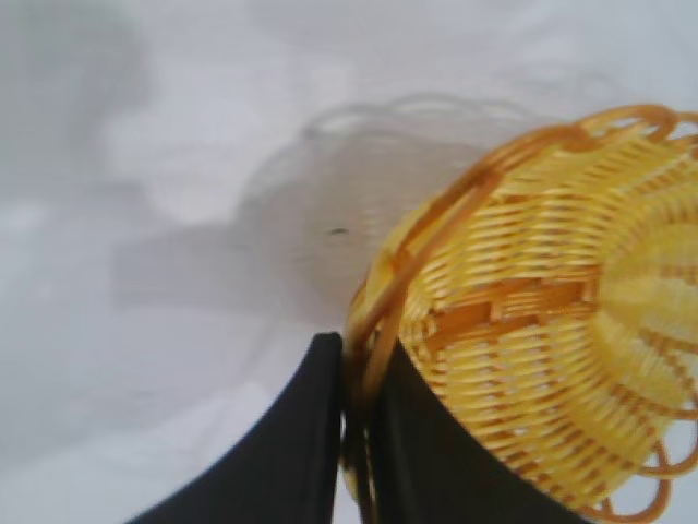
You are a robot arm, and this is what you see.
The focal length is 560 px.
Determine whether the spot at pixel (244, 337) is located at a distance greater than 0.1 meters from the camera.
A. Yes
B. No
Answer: A
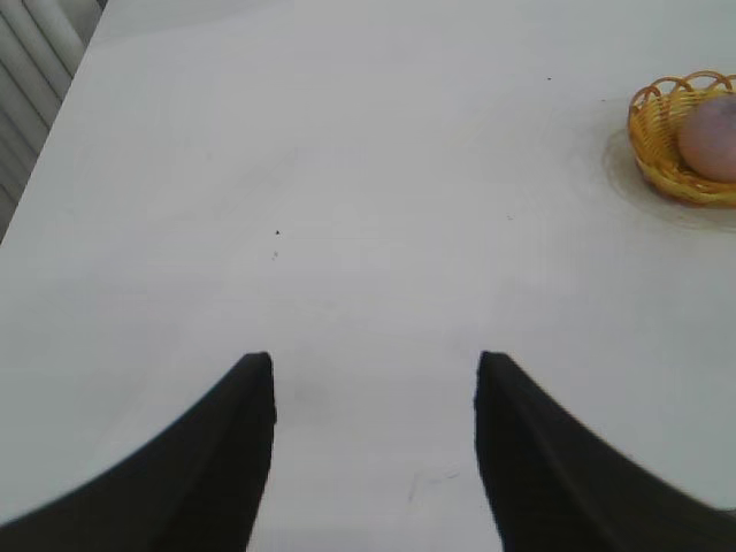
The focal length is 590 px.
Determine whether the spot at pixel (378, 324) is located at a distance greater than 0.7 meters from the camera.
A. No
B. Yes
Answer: A
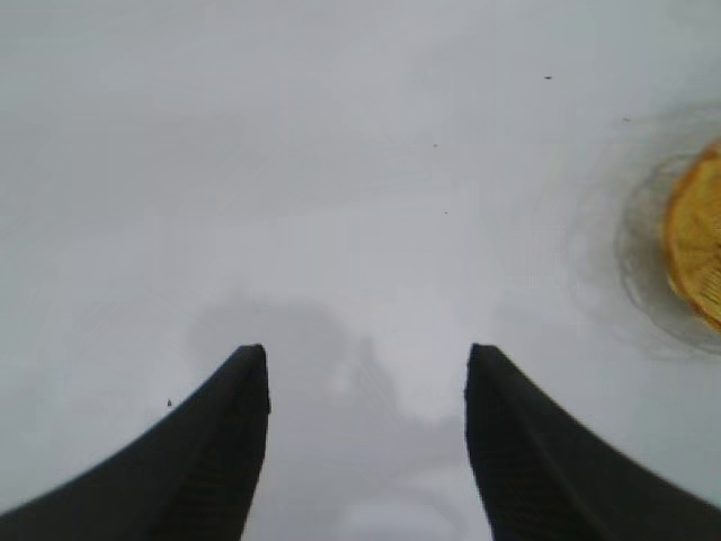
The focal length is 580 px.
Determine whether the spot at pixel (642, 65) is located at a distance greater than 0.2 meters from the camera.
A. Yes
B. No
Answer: A
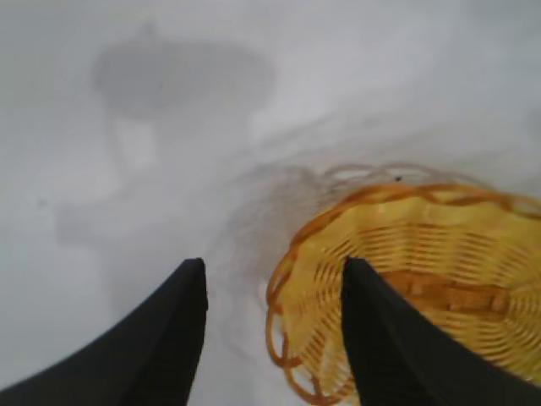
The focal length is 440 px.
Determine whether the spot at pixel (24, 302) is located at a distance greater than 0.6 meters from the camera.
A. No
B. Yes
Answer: A
